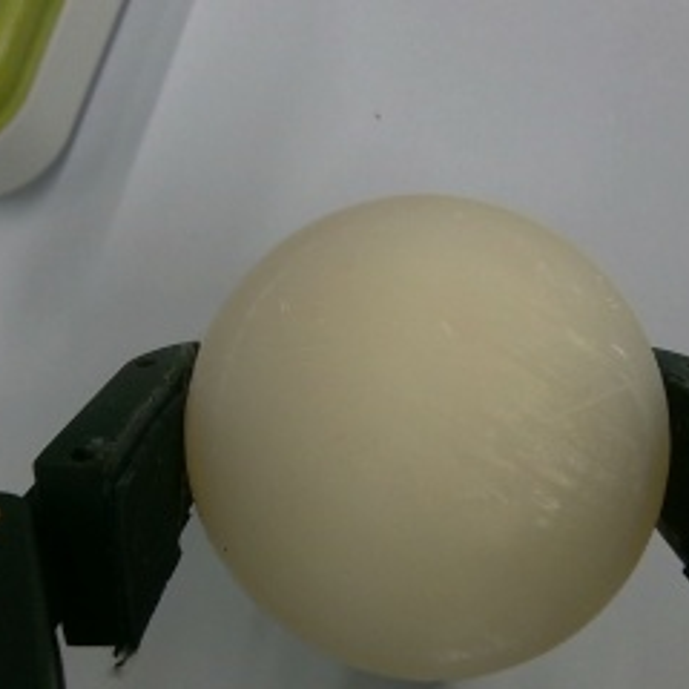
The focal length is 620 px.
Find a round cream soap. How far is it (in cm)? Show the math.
Position in the image: (429, 409)
Endpoints: (258, 266), (599, 608)
Size in pixels = √((599 − 258)² + (608 − 266)²) = 483 px
Physical size ≈ 6.0 cm
Distance = focal length × physical size ÷ size in pixels = 620 × 6.0 ÷ 483 = 7.7 cm
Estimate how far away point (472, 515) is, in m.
0.072
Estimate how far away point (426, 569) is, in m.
0.073
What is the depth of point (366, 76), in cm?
15.8
